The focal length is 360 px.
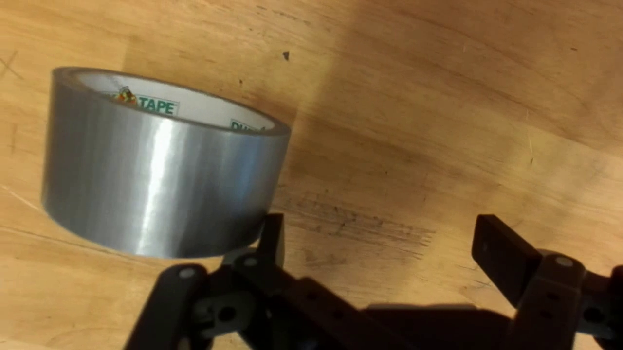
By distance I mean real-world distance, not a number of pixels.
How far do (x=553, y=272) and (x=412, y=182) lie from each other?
0.108 meters

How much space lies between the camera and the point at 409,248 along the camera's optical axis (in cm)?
22.6

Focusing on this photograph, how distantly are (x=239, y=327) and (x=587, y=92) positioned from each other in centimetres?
22.1

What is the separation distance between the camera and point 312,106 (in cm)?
19.6

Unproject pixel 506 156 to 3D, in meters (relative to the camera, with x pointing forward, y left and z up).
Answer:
(0.211, -0.115, 0.012)

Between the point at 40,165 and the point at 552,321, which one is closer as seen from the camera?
the point at 552,321

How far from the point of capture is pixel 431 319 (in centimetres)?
9.2

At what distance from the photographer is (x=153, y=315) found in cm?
9.0

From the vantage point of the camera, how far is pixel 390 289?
23.5 cm

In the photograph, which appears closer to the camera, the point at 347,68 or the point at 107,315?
the point at 347,68

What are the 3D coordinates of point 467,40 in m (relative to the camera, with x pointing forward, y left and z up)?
(0.190, -0.082, 0.073)

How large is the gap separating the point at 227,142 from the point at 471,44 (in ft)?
0.477

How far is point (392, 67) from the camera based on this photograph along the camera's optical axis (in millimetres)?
192

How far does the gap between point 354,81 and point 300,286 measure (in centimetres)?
13.0

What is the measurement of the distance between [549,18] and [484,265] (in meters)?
0.138

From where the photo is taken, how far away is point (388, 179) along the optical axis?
0.691ft

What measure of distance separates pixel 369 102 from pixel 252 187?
0.092 metres

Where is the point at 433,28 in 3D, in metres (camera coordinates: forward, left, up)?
(0.187, -0.063, 0.078)

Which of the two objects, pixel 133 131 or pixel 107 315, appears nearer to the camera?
pixel 133 131

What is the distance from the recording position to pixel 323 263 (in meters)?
0.226

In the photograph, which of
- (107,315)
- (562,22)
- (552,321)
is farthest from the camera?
(107,315)

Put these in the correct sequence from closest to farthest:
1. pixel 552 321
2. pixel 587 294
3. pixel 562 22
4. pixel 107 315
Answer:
pixel 552 321
pixel 587 294
pixel 562 22
pixel 107 315

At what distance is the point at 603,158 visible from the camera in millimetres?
215
